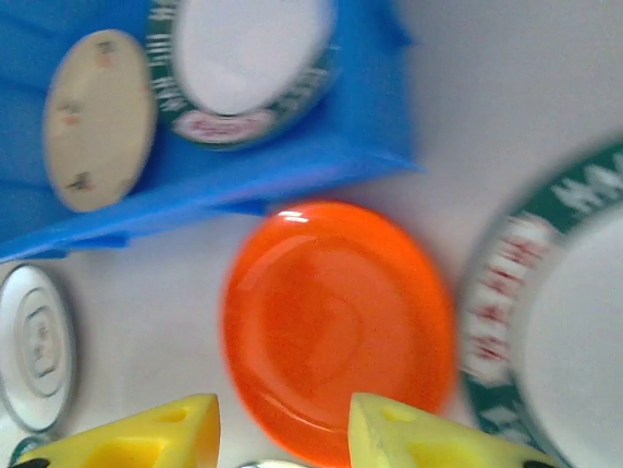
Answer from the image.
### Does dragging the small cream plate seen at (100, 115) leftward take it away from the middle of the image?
Yes

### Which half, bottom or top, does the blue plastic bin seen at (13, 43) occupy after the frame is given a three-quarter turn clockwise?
Bottom

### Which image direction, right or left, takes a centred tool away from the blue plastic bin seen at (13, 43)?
Right

